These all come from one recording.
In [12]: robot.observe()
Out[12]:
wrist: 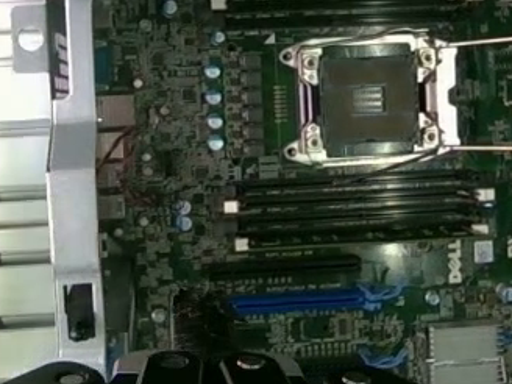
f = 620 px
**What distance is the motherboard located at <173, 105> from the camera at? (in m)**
0.352

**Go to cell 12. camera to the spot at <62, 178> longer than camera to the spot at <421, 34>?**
No

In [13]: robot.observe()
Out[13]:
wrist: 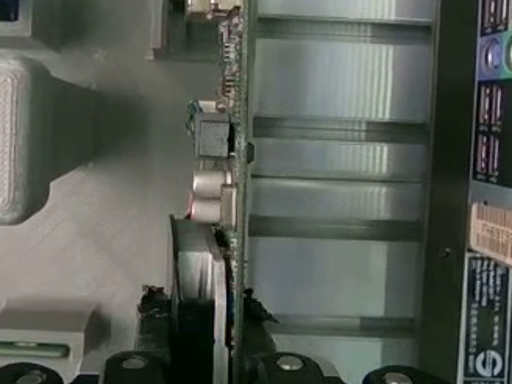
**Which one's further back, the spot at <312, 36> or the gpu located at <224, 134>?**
spot at <312, 36>

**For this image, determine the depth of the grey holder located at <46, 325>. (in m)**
0.225

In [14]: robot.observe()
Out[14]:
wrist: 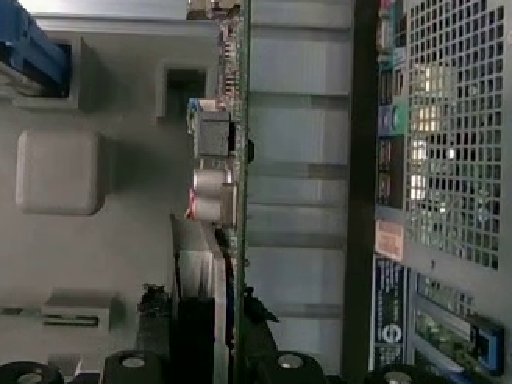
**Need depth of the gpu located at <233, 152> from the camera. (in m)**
0.142

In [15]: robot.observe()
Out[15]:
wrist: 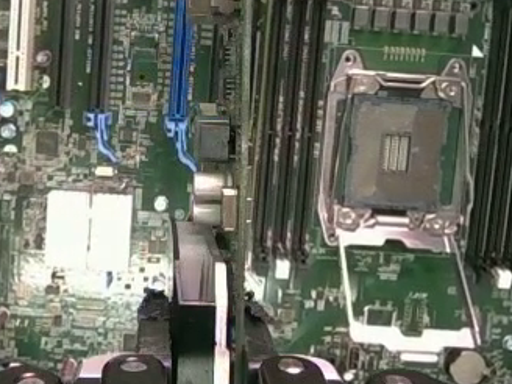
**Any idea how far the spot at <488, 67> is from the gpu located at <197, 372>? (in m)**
0.262

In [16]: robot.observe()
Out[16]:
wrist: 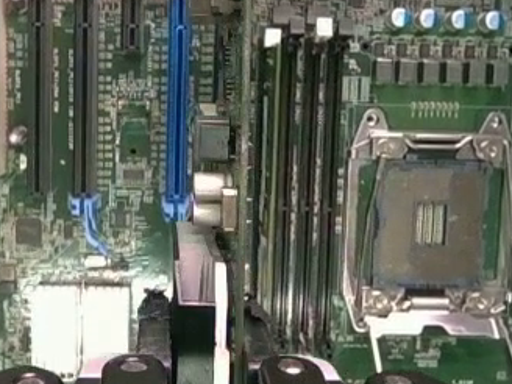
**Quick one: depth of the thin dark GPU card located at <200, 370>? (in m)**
0.130

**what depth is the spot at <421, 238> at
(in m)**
0.294

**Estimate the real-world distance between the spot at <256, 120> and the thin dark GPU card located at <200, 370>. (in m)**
0.161

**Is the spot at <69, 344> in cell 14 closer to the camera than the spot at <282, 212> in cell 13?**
No

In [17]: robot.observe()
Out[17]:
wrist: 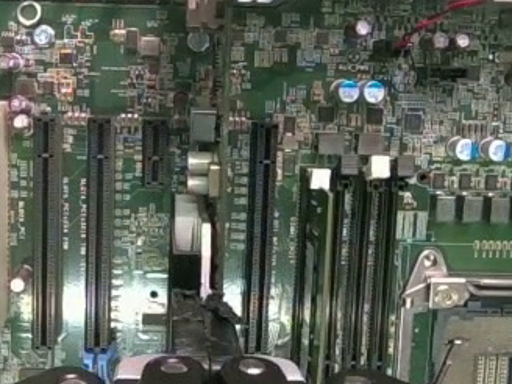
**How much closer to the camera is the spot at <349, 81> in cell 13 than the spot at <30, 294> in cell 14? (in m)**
0.087

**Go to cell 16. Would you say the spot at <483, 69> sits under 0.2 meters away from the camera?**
No

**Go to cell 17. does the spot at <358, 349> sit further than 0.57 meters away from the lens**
No

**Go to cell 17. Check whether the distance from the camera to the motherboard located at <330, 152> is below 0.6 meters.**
Yes

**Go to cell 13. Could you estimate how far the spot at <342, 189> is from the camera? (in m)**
0.256

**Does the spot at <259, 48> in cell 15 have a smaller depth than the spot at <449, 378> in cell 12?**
Yes

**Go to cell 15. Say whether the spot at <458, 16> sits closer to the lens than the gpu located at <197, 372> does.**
No

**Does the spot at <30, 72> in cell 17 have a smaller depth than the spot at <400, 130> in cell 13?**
Yes

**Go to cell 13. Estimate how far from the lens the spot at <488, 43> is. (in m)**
0.231

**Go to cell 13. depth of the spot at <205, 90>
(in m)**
0.239

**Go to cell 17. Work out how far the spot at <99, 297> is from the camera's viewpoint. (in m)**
0.239

